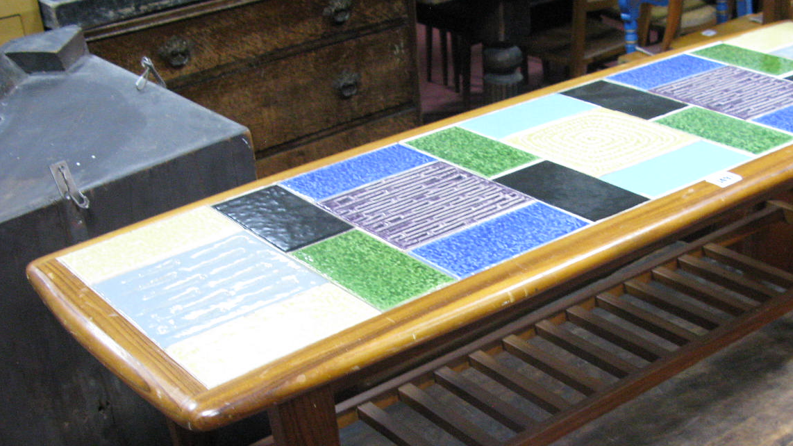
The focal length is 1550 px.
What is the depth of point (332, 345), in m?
1.40
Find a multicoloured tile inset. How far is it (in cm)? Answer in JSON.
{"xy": [482, 190], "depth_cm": 166.5}
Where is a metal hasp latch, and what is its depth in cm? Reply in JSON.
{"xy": [73, 199], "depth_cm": 162.8}
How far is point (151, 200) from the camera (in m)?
1.70
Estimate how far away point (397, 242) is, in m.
1.57
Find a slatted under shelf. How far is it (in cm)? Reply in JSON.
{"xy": [566, 364], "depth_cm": 199.7}
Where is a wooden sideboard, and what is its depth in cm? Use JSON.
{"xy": [289, 60], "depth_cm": 312.2}
